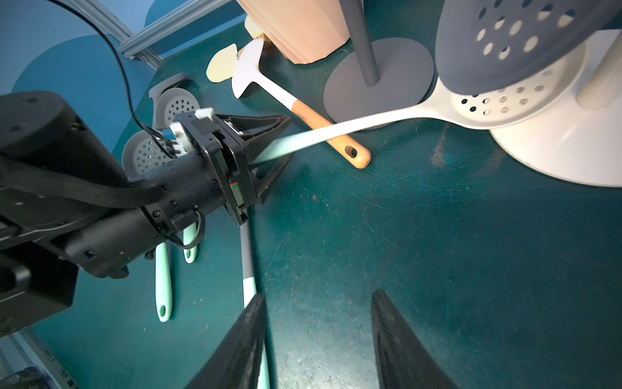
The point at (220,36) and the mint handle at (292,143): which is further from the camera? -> point at (220,36)
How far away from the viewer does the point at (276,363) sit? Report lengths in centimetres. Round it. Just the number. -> 21
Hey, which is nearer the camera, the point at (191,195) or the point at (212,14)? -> point at (191,195)
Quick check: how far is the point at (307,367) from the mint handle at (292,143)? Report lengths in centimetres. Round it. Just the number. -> 20
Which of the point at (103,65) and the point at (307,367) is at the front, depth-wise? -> point at (307,367)
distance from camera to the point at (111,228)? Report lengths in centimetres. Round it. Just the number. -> 15
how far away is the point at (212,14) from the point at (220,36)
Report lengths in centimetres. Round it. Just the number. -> 4
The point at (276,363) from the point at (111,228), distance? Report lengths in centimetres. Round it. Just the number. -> 18
